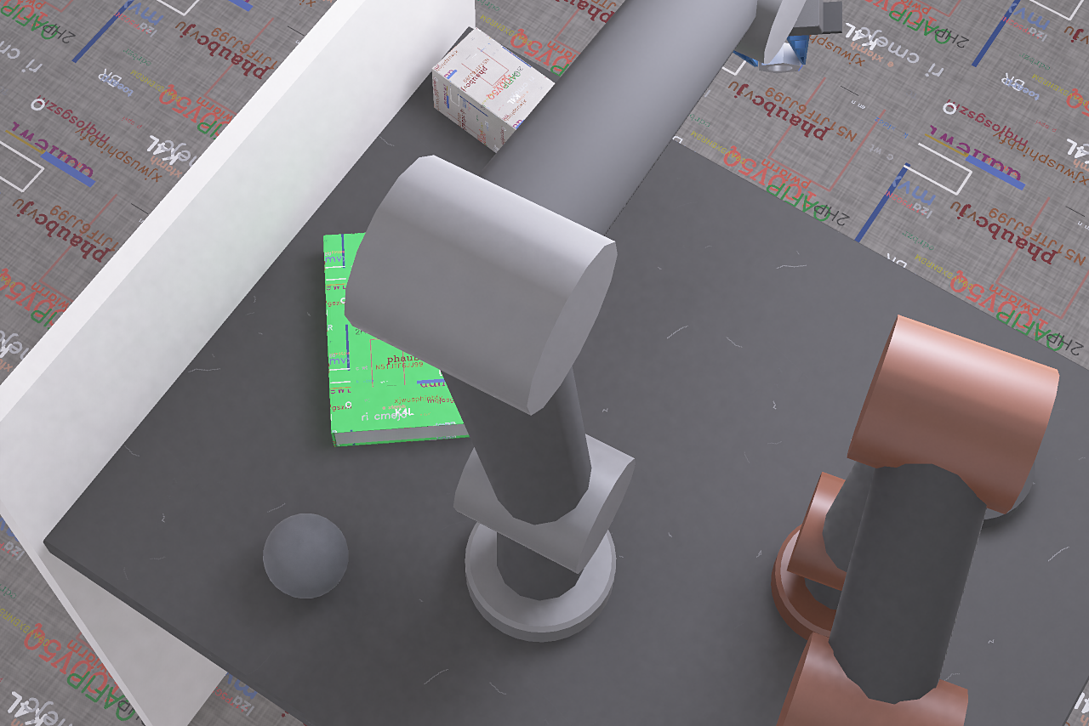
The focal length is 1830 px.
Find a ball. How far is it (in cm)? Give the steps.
Pixel: (305, 556)
Edges: (263, 555), (348, 555)
Size in the image = 348 - 263 = 85 px
Physical size: about 7.0 cm
Distance = focal length * physical size / size in the image = 1830 * 7.0 / 85 = 150.7 cm
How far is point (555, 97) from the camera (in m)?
1.024
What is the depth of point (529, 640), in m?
1.538
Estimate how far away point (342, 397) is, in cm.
160.4
